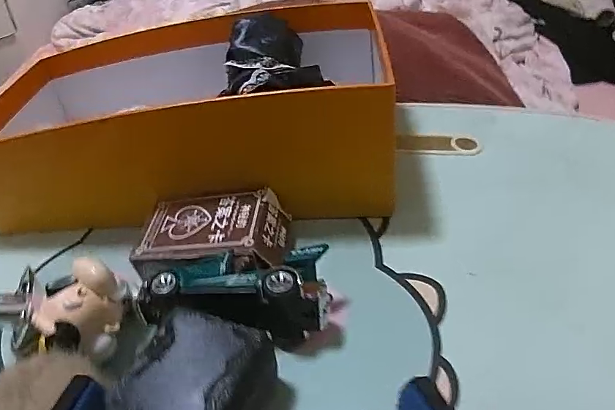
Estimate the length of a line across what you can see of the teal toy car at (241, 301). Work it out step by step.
True size ≈ 6.5 cm
Opposite edges: (140, 310), (328, 294)
Size in the image = √((328 − 140)² + (310 − 294)²) = 189 px
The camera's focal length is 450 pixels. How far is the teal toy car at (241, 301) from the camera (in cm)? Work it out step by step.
Distance = focal length × true size ÷ size in the image = 450 × 6.5 ÷ 189 = 15.5 cm
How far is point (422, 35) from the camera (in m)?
0.283
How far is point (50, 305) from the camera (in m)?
0.150
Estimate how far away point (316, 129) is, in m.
0.168
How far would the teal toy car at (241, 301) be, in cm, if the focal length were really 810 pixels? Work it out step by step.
Distance = focal length × true size ÷ size in the image = 810 × 6.5 ÷ 189 = 27.9 cm
